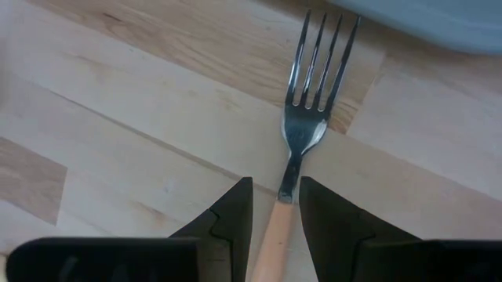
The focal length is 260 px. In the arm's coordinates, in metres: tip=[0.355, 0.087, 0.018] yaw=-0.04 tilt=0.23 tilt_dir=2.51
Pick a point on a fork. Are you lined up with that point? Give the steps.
Fork: pixel (302, 117)
Where the gripper would land: (282, 164)
Offset right in the image ≈ 0.009 m
Offset up in the image ≈ 0.025 m
Image right, in the arm's axes = (cos(yaw), sin(yaw)) = (cos(-0.04), sin(-0.04)) = (0.999, -0.040)
Image up, in the arm's axes = (-sin(yaw), cos(yaw)) = (0.040, 0.999)
Move = offset right × image right + offset up × image up = 0.009 × (0.999, -0.040) + 0.025 × (0.040, 0.999) = (0.010, 0.025) m
Target = tip + move = (0.355, 0.087) + (0.010, 0.025) = (0.365, 0.112) m
Distance to move = √(0.010² + 0.025²) = 0.027 m
Lined up (within 0.02 m)? 0.027 ≥ 0.02, so no
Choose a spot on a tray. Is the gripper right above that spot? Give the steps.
Tray: pixel (439, 23)
Where the gripper would land: (282, 164)
Offset right in the image ≈ 0.057 m
Offset up in the image ≈ 0.065 m
Image right, in the arm's axes = (cos(yaw), sin(yaw)) = (cos(-0.04), sin(-0.04)) = (0.999, -0.040)
Image up, in the arm's axes = (-sin(yaw), cos(yaw)) = (0.040, 0.999)
Move = offset right × image right + offset up × image up = 0.057 × (0.999, -0.040) + 0.065 × (0.040, 0.999) = (0.060, 0.063) m
Target = tip + move = (0.355, 0.087) + (0.060, 0.063) = (0.415, 0.150) m
Distance to move = √(0.060² + 0.063²) = 0.087 m
Lined up (within 0.02 m)? 0.087 ≥ 0.02, so no
